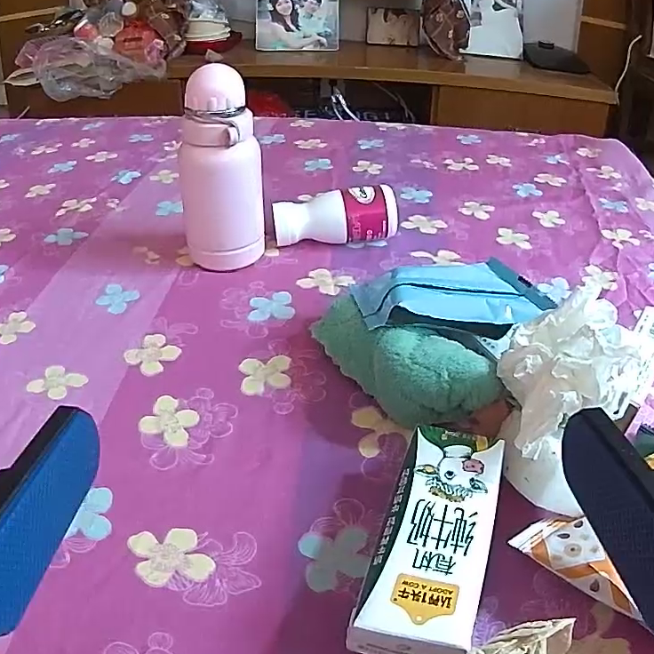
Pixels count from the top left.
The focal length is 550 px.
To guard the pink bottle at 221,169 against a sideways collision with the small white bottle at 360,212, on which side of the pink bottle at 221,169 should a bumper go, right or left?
right
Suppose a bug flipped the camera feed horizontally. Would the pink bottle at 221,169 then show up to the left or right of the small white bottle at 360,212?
right
